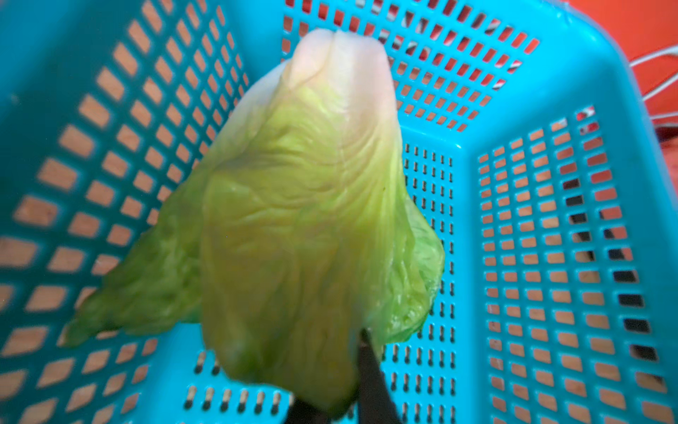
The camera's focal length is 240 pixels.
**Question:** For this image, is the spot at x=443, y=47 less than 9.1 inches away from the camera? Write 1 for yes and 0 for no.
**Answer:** 1

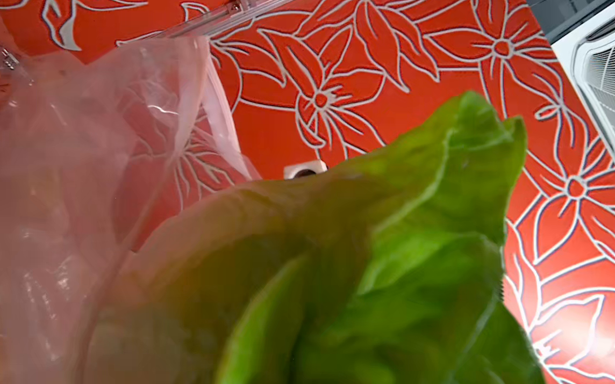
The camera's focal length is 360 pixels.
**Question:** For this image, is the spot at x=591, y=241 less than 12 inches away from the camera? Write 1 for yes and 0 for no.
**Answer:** 0

